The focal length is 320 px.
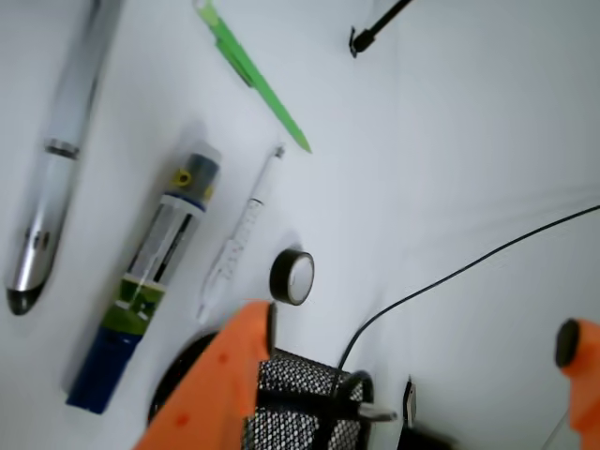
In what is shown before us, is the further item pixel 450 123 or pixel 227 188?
pixel 450 123

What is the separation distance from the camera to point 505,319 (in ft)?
2.386

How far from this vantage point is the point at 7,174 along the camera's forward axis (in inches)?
4.31

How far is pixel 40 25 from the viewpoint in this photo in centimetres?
10.9

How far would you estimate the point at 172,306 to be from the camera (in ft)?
0.597

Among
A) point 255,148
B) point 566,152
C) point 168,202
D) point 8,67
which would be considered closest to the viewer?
point 8,67

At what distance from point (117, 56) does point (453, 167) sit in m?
0.537

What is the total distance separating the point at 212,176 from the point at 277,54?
0.121 meters

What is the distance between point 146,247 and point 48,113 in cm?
6.3

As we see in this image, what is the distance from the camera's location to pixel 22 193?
0.114 m

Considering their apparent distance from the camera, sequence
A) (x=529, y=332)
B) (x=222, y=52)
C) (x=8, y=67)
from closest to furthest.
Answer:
(x=8, y=67)
(x=222, y=52)
(x=529, y=332)

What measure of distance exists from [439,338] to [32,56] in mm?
944

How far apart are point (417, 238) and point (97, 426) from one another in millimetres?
627

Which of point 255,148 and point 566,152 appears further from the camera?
point 566,152

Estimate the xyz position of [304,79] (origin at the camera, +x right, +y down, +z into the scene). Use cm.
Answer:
(-0.5, -12.6, 26.7)

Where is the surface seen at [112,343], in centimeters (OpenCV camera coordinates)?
(-8.5, 4.9, 13.8)

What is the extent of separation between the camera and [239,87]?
202 millimetres

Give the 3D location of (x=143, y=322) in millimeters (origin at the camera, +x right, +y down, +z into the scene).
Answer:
(-76, 42, 146)

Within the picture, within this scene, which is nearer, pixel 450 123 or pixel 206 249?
pixel 206 249

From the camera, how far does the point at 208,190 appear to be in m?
0.166

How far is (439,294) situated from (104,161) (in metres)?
0.765

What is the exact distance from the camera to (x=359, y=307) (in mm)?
492

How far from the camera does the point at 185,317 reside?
192mm
